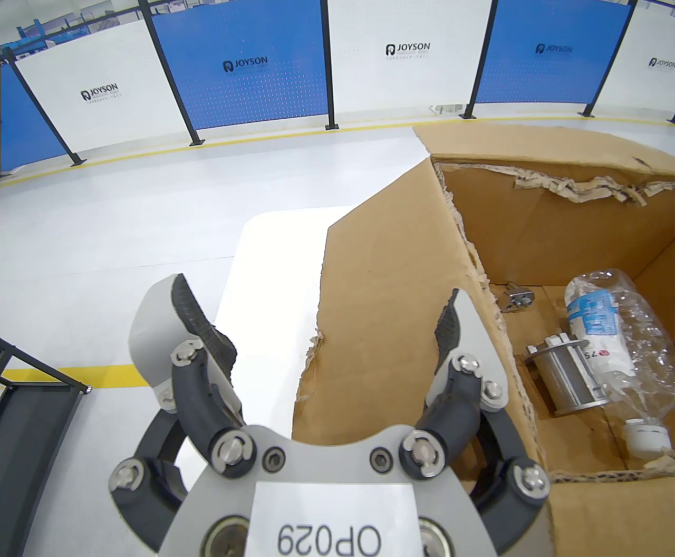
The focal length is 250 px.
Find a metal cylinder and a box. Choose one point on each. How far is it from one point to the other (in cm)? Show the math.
Metal cylinder: pixel (559, 358), depth ≈ 21.4 cm
Box: pixel (538, 208), depth ≈ 23.5 cm
Offset across the image ≈ 14.0 cm
Depth offset = 23.5 - 21.4 = 2.1 cm
Distance = √(offset across the image² + depth offset²) = √(14.0² + 2.1²) = 14.2 cm
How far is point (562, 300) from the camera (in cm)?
29.7
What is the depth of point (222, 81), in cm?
226.2
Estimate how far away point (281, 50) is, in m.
2.135
